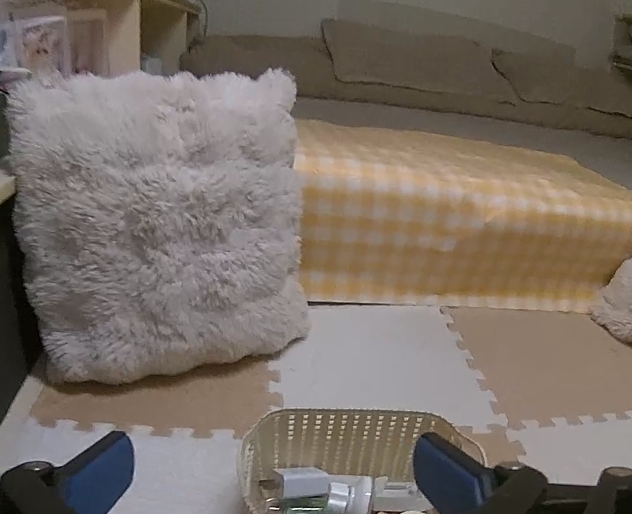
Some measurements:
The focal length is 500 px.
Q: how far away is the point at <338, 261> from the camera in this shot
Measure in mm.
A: 760 millimetres
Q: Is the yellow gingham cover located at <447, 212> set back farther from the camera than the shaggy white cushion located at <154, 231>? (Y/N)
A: Y
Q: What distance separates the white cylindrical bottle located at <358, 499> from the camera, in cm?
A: 38.4 centimetres
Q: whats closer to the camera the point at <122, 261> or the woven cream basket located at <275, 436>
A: the woven cream basket located at <275, 436>
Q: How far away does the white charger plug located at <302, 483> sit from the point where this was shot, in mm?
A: 416 millimetres
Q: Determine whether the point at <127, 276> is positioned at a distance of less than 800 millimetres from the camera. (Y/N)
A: Y
